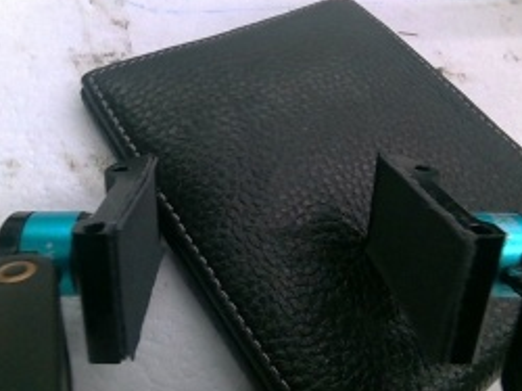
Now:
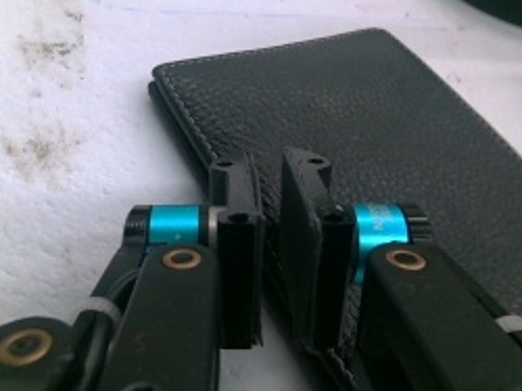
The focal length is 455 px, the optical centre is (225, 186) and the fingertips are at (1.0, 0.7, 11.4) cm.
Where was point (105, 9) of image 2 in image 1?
[150, 14]
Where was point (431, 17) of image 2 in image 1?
out of view
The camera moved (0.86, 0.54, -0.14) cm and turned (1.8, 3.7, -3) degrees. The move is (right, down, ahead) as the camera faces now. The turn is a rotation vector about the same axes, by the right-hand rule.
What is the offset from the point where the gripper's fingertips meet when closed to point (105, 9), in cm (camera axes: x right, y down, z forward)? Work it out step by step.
Match in image 1: (150, 14)
Lens distortion: small
Without the rotation = (150, 14) rotated by (-1.8, -3.7, 3) degrees = (129, 24)
Parallax in x = 129 − 105 = 24 px
Pixels from centre = 129 − 225 = -96 px
Depth = (focal length × move right − pixels from centre × move ahead) ÷ parallax = (455 × 0.86 − (-96) × (-0.14)) ÷ 24 = (391.3 − 13.44) ÷ 24 = 377.86 ÷ 24 = 15.7 cm
Right of the camera = (x − centre x) × depth ÷ focal length = (105 − 225) × 15.7 ÷ 455 = -4.1 cm
Down from the camera = (y − centre y) × depth ÷ focal length = (9 − 186) × 15.7 ÷ 455 = -6.1 cm
From the fingertips = (right, down, depth) − fingertips = (-4.1, -6.1, 15.7) − (1.0, 0.7, 11.4) = (-5.1, -6.8, 4.3) cm
Would closing now pinch that exact spot? no
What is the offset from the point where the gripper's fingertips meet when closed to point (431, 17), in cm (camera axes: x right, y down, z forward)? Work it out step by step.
Match in image 1: out of view, so can't triangulate
Estimated depth ≈ 21.4 cm
Right of the camera = (x − centre x) × depth ÷ focal length = (431 − 225) × 21.4 ÷ 455 = 9.7 cm
Down from the camera = (y − centre y) × depth ÷ focal length = (17 − 186) × 21.4 ÷ 455 = -7.9 cm
From the fingertips = (right, down, depth) − fingertips = (9.7, -7.9, 21.4) − (1.0, 0.7, 11.4) = (8.7, -8.6, 10.0) cm
Would closing now pinch that exact spot? no
